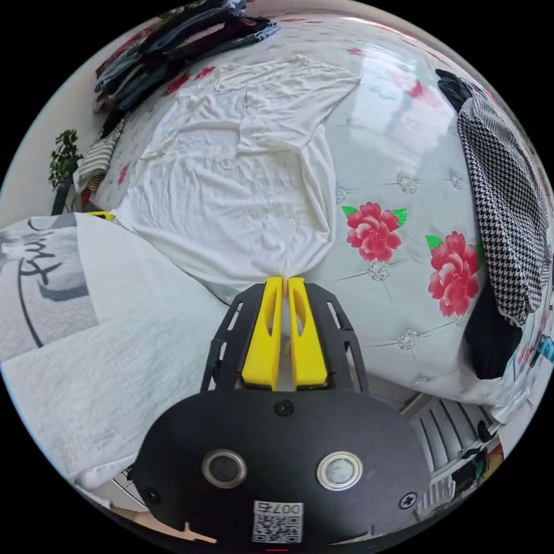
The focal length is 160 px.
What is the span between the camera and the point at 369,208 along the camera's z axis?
0.162m

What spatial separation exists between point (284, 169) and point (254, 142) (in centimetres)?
7.0

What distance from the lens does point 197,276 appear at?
226 mm

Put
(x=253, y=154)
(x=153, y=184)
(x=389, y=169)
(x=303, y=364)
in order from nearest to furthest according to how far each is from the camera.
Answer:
(x=303, y=364), (x=389, y=169), (x=253, y=154), (x=153, y=184)

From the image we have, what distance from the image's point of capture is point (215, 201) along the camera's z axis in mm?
204

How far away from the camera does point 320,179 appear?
16.5 cm

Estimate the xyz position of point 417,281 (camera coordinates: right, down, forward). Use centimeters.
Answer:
(17.1, -0.1, 15.6)

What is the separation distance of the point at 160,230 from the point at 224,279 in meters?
0.168

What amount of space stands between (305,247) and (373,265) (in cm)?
8.3

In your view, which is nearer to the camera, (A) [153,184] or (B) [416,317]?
(B) [416,317]

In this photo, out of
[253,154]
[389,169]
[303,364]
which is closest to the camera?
[303,364]

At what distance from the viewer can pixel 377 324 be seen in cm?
17.3

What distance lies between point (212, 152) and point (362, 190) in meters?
0.230

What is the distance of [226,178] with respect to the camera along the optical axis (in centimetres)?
19.6

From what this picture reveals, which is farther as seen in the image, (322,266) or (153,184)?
(153,184)

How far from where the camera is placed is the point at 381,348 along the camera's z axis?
17.4 cm

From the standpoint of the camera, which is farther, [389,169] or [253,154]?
[253,154]

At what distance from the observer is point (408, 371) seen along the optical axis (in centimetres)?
16.6

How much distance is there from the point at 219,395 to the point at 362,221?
0.663ft

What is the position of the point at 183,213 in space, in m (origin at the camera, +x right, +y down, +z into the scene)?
(-0.153, -0.110, 0.221)

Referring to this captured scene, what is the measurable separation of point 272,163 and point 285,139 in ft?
0.138

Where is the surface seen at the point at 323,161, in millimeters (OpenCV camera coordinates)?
(55, -147, 162)

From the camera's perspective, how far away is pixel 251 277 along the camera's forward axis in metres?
0.201
